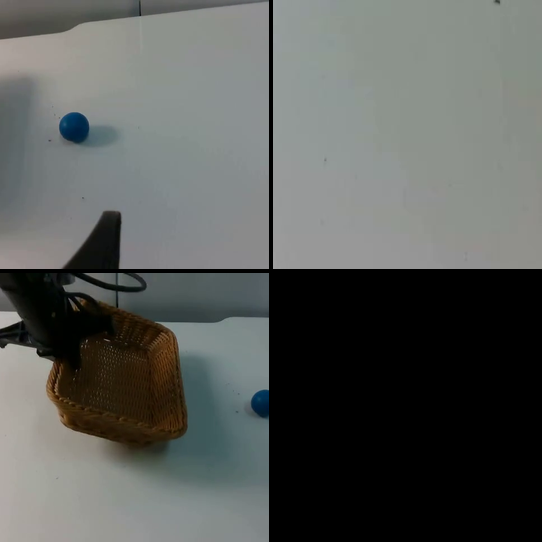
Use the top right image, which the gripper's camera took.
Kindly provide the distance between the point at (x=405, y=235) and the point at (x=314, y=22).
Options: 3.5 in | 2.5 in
2.5 in
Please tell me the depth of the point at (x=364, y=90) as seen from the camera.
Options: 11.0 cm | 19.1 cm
19.1 cm
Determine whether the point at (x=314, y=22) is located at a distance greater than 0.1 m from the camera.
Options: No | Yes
Yes
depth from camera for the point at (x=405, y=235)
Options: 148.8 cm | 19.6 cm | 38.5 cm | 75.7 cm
19.6 cm
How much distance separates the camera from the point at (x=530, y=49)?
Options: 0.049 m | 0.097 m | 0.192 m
0.192 m
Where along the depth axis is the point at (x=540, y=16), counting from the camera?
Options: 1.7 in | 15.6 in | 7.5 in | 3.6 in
7.5 in
